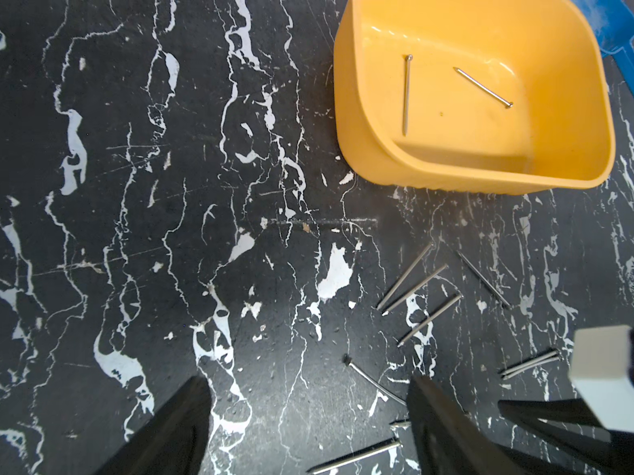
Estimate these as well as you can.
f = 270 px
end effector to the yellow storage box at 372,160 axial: 121 millimetres
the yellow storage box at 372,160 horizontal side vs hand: right
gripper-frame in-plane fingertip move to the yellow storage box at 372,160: 41 millimetres right, 49 millimetres up
